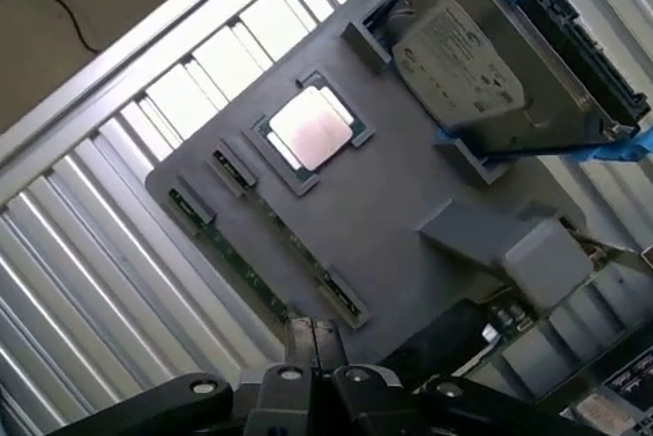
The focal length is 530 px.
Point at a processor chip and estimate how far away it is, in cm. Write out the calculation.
Location: (312, 128)
Edge pixels: (281, 153), (341, 103)
Size in the image = √((341 − 281)² + (153 − 103)²) = 78 px
Actual size ≈ 4.9 cm
Depth = focal length × actual size ÷ size in the image = 530 × 4.9 ÷ 78 = 33.3 cm
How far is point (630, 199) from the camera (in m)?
0.36
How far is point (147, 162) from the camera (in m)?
0.36
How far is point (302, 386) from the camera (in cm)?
10.4
